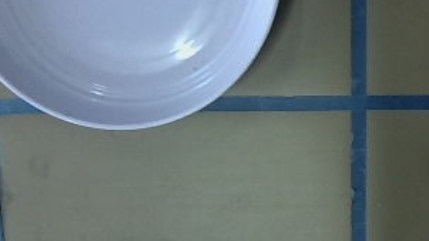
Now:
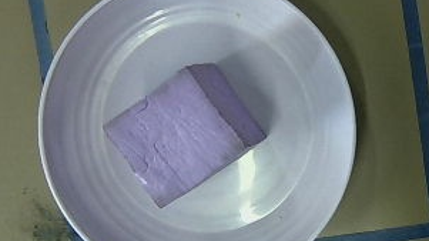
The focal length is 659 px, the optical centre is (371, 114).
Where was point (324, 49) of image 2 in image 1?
out of view
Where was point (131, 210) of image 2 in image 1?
[38, 39]
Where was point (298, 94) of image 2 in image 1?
out of view
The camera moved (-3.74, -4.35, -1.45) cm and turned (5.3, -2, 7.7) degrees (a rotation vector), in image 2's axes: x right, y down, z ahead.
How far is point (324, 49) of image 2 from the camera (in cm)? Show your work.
In image 1: out of view, so can't triangulate
Depth: about 40.8 cm
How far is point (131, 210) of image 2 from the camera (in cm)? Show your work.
In image 1: (38, 39)
Lens distortion: small
Corrected for the turn = (38, 39) rotated by (-5.3, 2, -7.7) degrees = (64, 144)
Disparity in x = 64 - 131 = -67 px
Pixels from centre = 64 - 371 = -307 px
Depth = (focal length * move right - pixels from centre * move ahead) / disparity = (659 * (-3.74) - (-307) * (-1.45)) / (-67) = (-2464.66 - 445.15) / (-67) = -2909.81 / (-67) = 43.4 cm
